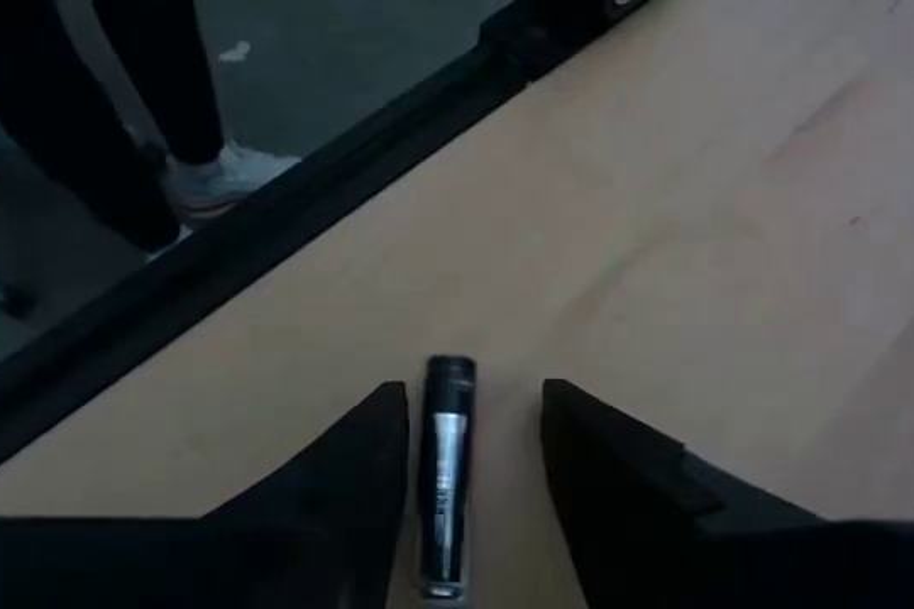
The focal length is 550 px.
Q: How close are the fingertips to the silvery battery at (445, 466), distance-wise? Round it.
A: ~0.02 m
